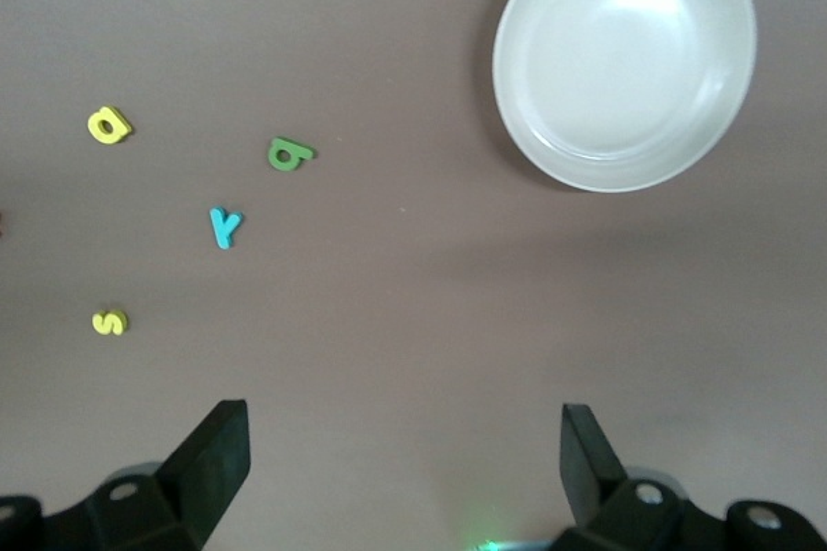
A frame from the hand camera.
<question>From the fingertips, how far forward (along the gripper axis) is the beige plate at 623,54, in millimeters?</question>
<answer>about 267 millimeters</answer>
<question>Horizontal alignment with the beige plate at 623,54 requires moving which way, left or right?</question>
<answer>right</answer>
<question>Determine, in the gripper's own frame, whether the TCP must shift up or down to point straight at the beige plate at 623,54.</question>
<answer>up</answer>
